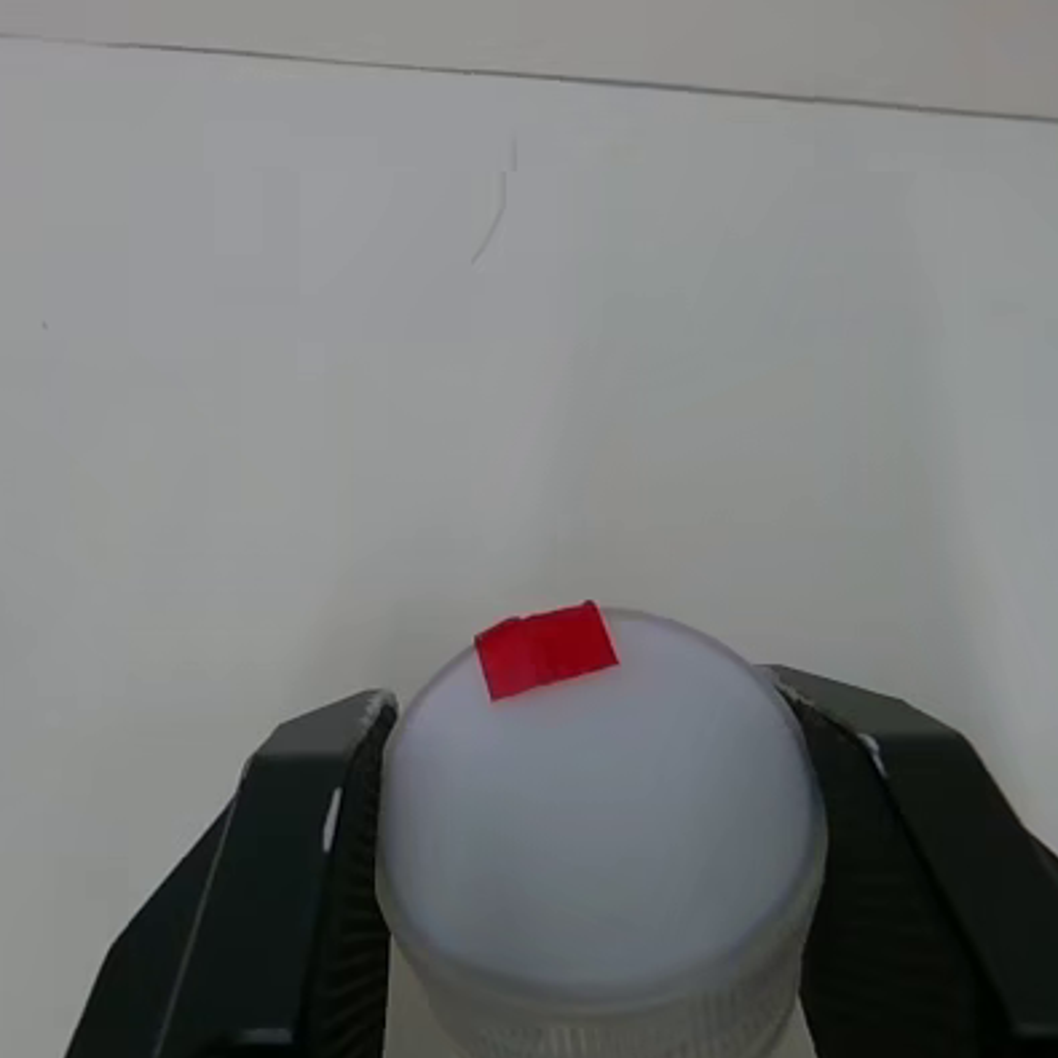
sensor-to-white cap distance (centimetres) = 7.5
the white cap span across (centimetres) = 3.4
